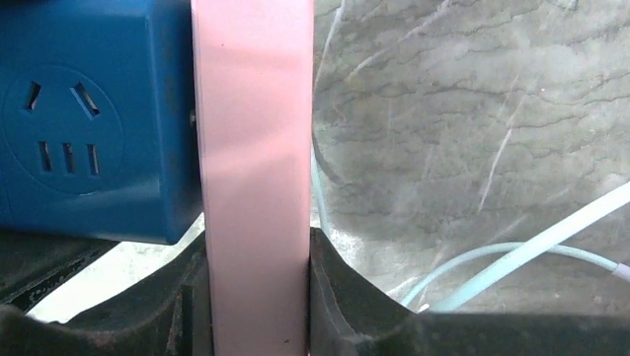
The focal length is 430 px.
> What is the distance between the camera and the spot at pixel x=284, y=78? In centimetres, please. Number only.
9.5
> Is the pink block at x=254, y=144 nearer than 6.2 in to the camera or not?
Yes
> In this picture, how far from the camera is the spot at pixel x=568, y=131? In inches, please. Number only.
5.8
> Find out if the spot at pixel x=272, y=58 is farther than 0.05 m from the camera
Yes
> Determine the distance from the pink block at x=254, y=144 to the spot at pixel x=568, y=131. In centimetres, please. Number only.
10.8
